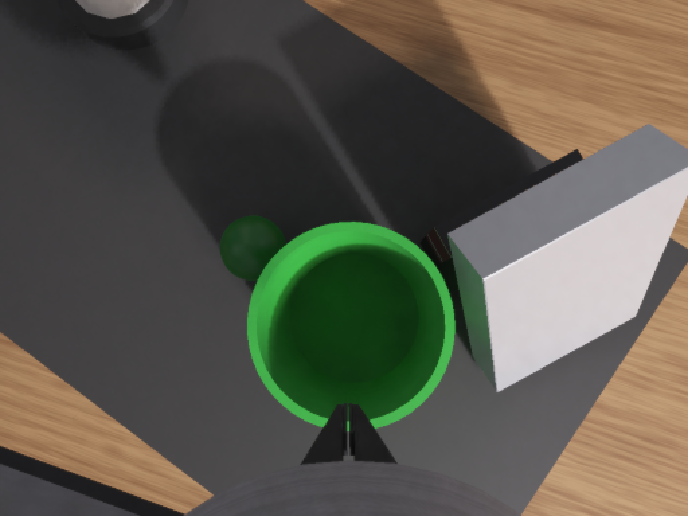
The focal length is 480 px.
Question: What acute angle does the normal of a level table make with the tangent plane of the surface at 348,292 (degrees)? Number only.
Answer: 90

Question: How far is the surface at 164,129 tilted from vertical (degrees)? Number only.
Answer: 90

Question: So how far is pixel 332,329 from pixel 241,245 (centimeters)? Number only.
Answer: 8.0

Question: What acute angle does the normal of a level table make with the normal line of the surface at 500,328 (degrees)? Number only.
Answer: 57

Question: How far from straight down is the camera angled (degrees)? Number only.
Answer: 5

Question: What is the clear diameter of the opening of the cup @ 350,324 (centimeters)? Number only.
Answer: 8.6

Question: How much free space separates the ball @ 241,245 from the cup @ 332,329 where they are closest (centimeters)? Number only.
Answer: 1.0

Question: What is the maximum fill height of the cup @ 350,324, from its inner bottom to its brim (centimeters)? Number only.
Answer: 9.2

